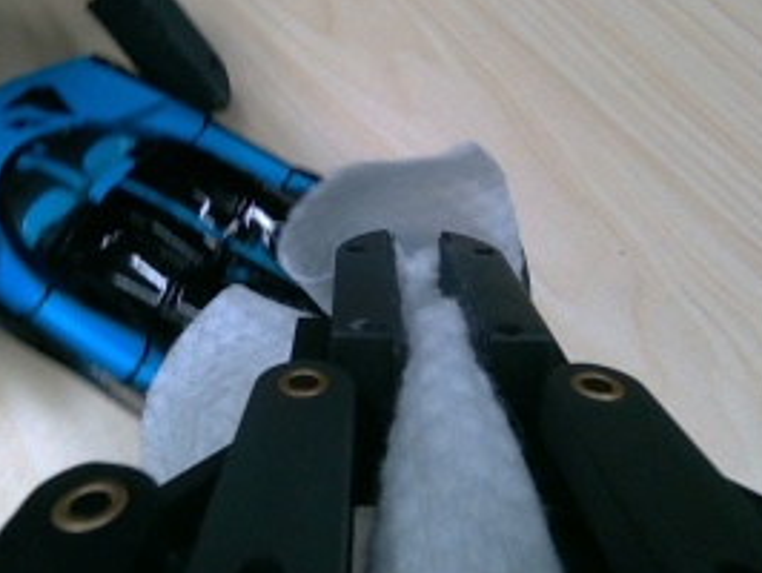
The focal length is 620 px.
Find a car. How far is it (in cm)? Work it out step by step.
Location: (95, 204)
Opposite edges: (45, 343), (177, 105)
Apparent span = sqrt((177 - 45)**2 + (343 - 105)**2) = 272 px
Physical span ~ 6.2 cm
Depth = focal length * physical span / apparent span = 620 * 6.2 / 272 = 14.1 cm
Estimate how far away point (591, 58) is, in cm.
20.7
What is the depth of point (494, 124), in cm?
18.8
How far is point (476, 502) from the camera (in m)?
0.061
